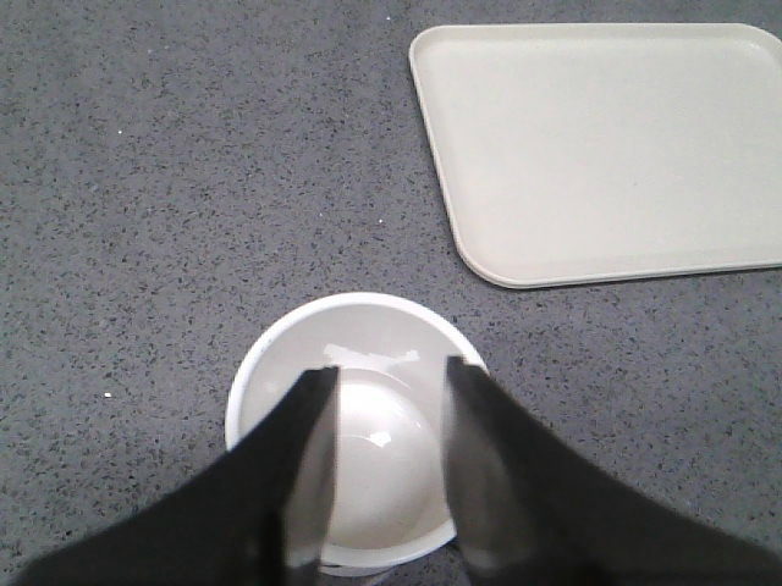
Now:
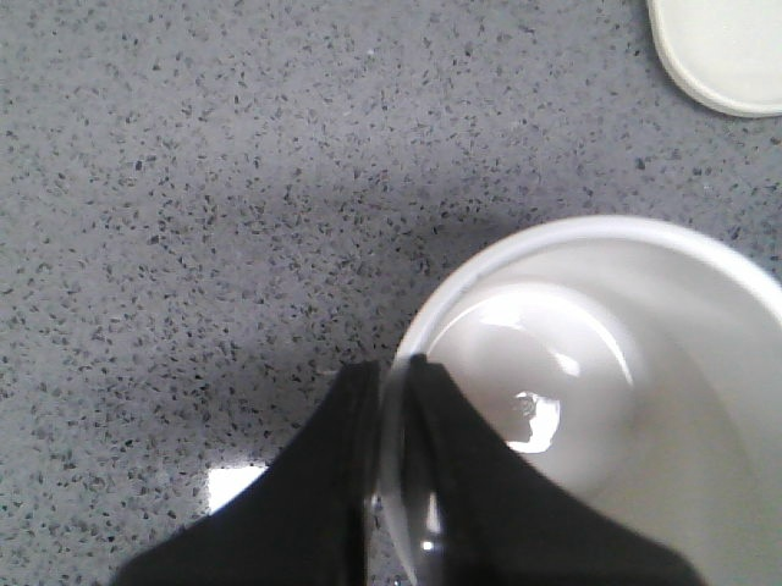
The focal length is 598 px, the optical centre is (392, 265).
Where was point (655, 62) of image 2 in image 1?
[459, 258]
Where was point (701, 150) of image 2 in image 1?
[493, 311]
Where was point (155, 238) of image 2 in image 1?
[107, 375]
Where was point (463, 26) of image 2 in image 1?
[337, 236]
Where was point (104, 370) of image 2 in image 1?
[54, 475]
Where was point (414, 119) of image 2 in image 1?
[303, 292]
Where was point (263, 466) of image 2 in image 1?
hidden
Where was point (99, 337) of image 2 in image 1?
[53, 450]
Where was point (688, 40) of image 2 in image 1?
[479, 245]
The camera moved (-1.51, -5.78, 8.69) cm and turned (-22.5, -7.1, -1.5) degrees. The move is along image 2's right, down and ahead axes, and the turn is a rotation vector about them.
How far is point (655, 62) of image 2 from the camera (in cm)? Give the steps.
Same point in image 1: (459, 258)
Lens distortion: small
With the camera's turn undone = (459, 258) rotated by (22.5, 7.1, 1.5) degrees = (549, 9)
Shift in x = 549 - 655 = -106 px
Pixels from centre = 549 - 392 = 157 px
Depth = (focal length × move right - pixels from centre × move ahead) / shift = (598 × (-1.51) - 157 × 8.69) / (-106) = (-902.98 - 1364.33) / (-106) = -2267.31 / (-106) = 21.4 cm
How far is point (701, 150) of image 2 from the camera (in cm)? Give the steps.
Same point in image 1: (493, 311)
Lens distortion: small
With the camera's turn undone = (493, 311) rotated by (22.5, 7.1, 1.5) degrees = (581, 71)
Shift in x = 581 - 701 = -120 px
Pixels from centre = 581 - 392 = 189 px
Depth = (focal length × move right - pixels from centre × move ahead) / shift = (598 × (-1.51) - 189 × 8.69) / (-120) = (-902.98 - 1642.41) / (-120) = -2545.39 / (-120) = 21.2 cm
